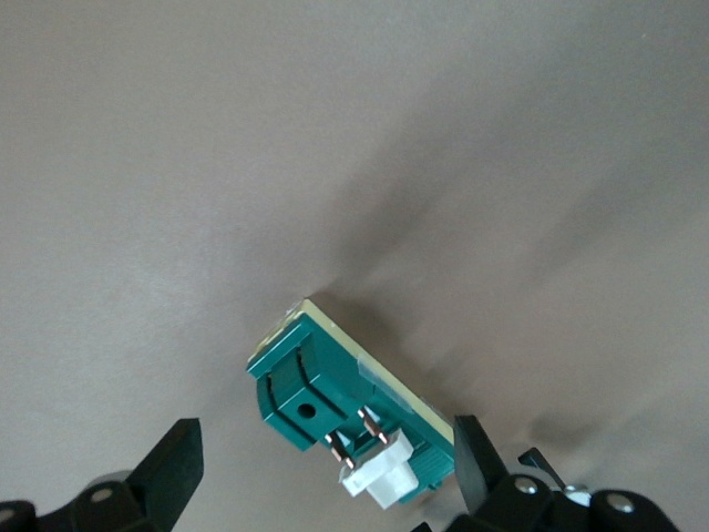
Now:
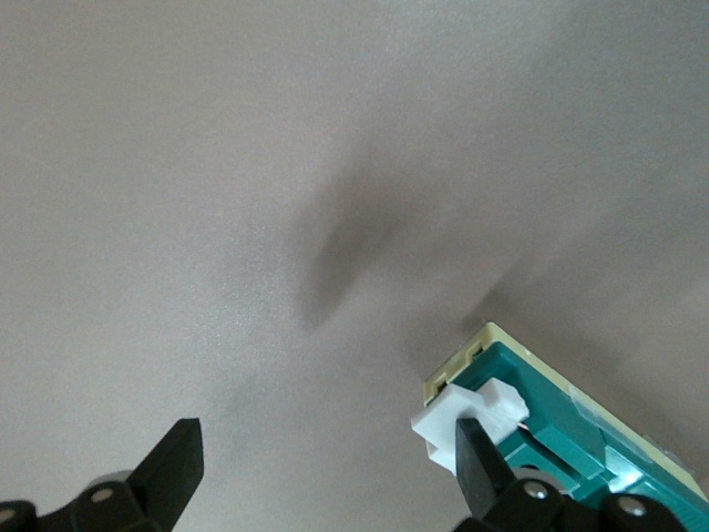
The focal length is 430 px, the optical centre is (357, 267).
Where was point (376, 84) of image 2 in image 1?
[221, 100]
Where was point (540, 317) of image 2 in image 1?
[344, 298]
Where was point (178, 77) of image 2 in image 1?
[54, 66]
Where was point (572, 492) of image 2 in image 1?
[337, 427]
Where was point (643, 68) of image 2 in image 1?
[415, 120]
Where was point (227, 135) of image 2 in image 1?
[96, 122]
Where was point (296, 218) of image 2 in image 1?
[153, 199]
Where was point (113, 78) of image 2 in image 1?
out of view
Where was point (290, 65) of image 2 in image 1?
[152, 74]
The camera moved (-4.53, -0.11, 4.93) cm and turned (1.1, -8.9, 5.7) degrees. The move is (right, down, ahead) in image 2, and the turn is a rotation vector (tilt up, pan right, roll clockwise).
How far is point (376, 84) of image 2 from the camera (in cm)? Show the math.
Match in image 1: (221, 100)
Lens distortion: small
With the camera's turn undone = (221, 100) rotated by (-1.1, 8.9, -5.7) degrees = (278, 126)
Parallax in x = 278 - 376 = -98 px
Pixels from centre = 278 - 357 = -79 px
Depth = (focal length × move right - pixels from centre × move ahead) / parallax = (430 × (-4.53) - (-79) × 4.93) / (-98) = (-1947.9 - (-389.47)) / (-98) = -1558.43 / (-98) = 15.9 cm
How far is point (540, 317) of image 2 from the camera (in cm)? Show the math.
Match in image 1: (344, 298)
Lens distortion: small
With the camera's turn undone = (344, 298) rotated by (-1.1, 8.9, -5.7) degrees = (415, 304)
Parallax in x = 415 - 540 = -125 px
Pixels from centre = 415 - 357 = 58 px
Depth = (focal length × move right - pixels from centre × move ahead) / parallax = (430 × (-4.53) - 58 × 4.93) / (-125) = (-1947.9 - 285.94) / (-125) = -2233.84 / (-125) = 17.9 cm
